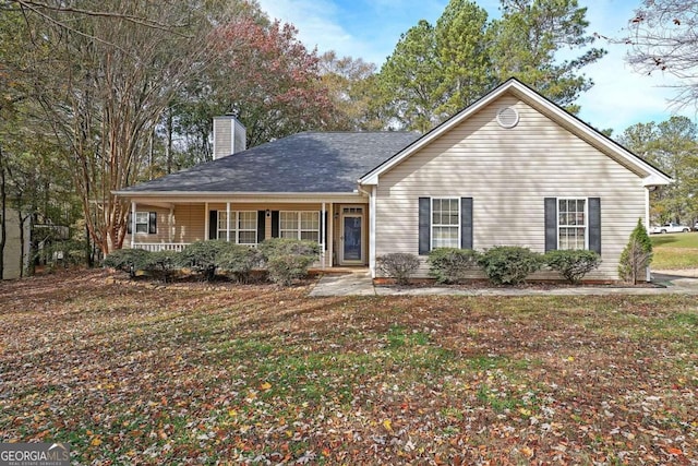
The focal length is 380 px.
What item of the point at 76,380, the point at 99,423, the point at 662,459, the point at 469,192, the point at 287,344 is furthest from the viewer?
the point at 469,192

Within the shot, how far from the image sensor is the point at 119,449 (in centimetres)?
302

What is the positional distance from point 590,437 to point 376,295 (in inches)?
231

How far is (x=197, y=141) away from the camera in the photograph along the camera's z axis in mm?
26766

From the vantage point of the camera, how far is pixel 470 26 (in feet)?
83.7

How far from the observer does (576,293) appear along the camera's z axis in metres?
8.92

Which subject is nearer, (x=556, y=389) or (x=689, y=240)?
(x=556, y=389)

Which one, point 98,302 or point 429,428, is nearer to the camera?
point 429,428

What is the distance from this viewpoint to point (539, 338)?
5.49 metres

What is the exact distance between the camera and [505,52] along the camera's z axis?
25.0 meters

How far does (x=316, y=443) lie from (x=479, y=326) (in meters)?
3.87

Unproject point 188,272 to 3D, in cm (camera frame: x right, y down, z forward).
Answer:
(-506, 124, 1207)

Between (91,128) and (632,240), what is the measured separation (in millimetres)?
18007

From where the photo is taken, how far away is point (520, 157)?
34.2ft

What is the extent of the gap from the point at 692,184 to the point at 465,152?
3028 centimetres

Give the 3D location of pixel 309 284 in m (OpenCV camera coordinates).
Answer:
(-1.10, 1.42, 10.61)

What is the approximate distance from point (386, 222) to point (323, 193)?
8.41 feet

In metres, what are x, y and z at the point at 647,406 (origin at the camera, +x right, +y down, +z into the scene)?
(2.74, 1.59, 3.52)

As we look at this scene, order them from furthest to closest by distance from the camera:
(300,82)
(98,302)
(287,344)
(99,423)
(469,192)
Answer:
(300,82)
(469,192)
(98,302)
(287,344)
(99,423)

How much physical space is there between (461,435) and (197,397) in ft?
8.29

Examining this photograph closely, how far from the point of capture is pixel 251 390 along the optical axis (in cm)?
396

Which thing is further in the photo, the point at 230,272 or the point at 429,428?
the point at 230,272

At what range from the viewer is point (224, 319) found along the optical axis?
22.8 feet
